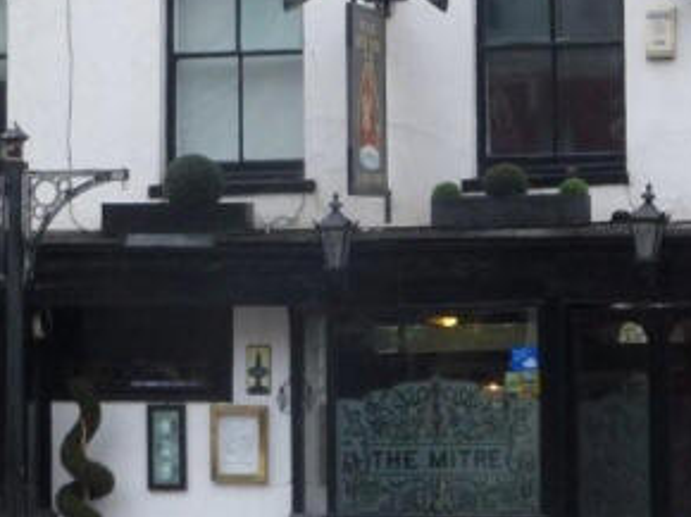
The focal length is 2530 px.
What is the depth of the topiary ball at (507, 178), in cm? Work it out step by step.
Endpoints: (482, 180), (528, 181)
Physical size: about 30.3 cm
Size in pixels = sqrt((528 - 482)^2 + (181 - 180)^2) = 46 px
Distance = focal length * physical size / size in pixels = 2530 * 30.3 / 46 = 1666.5 cm
